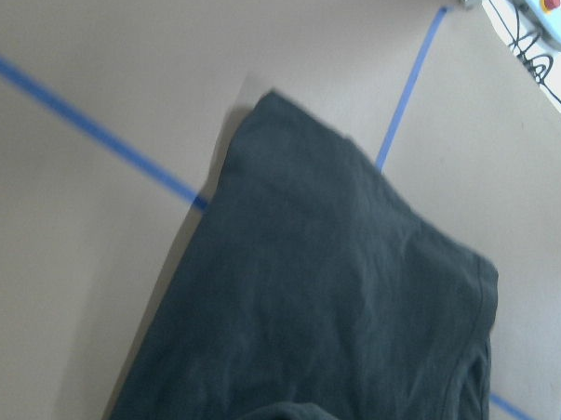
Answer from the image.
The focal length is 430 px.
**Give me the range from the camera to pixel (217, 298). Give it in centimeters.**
29.3

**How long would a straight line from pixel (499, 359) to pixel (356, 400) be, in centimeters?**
19.6

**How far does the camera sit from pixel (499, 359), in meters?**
0.445

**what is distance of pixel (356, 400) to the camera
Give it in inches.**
13.3

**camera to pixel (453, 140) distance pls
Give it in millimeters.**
467

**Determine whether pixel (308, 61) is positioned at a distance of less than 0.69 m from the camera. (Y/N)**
Y.

